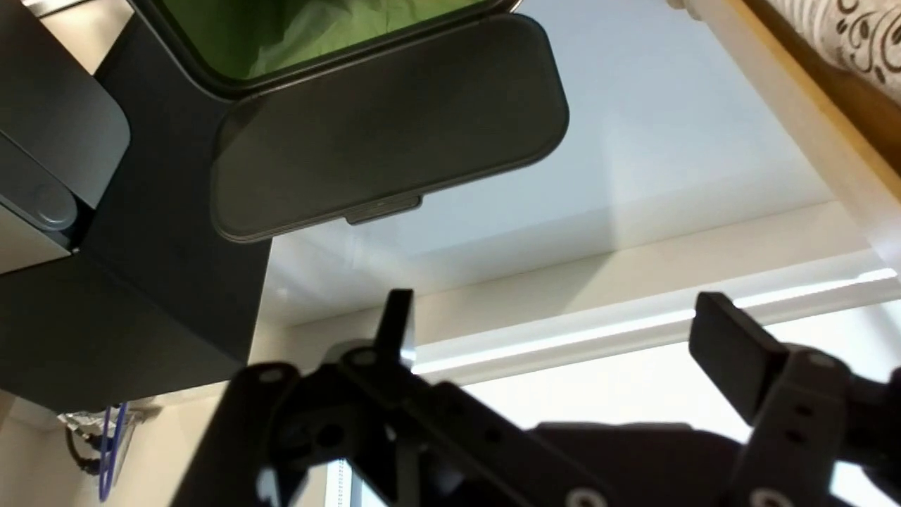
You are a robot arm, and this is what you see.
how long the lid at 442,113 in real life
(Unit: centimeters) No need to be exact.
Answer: I'd say 23 centimeters.
